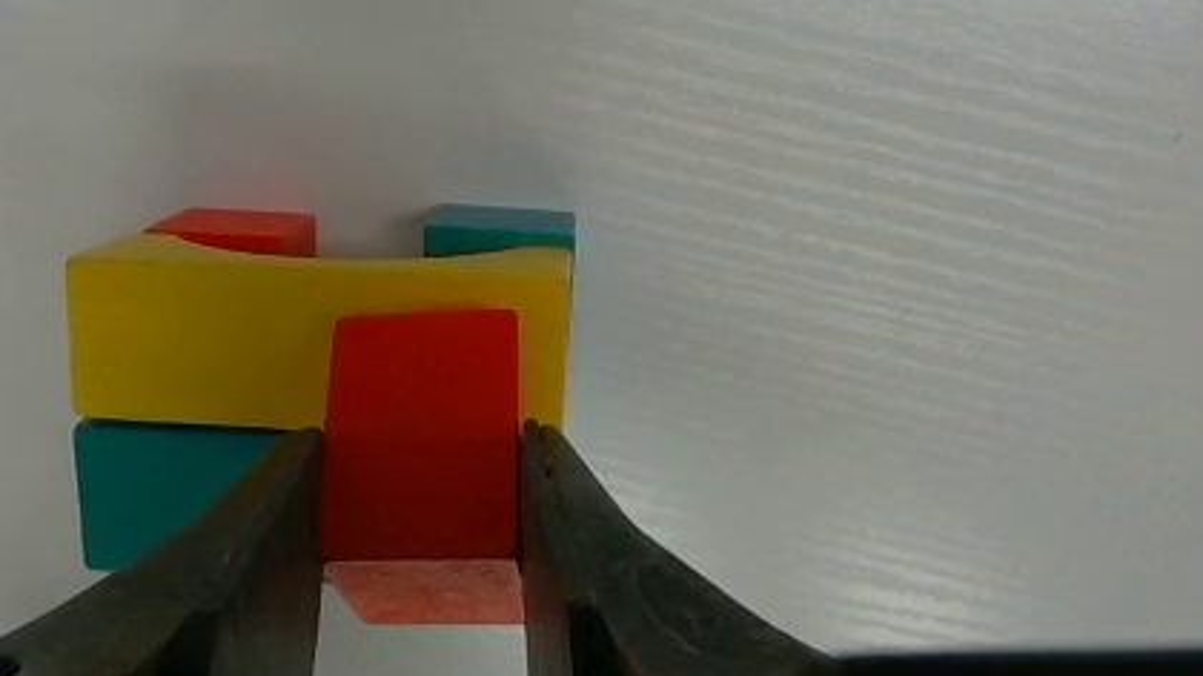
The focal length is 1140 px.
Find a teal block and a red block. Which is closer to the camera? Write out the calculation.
Teal block: pixel (496, 227), depth ≈ 18.8 cm
Red block: pixel (428, 413), depth ≈ 15.3 cm
Comparison: 15.3 < 18.8
Answer: red block
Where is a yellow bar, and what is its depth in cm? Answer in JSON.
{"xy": [204, 333], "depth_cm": 16.9}
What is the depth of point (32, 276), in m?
0.221
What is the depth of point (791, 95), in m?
0.200
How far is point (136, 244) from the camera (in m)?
0.180
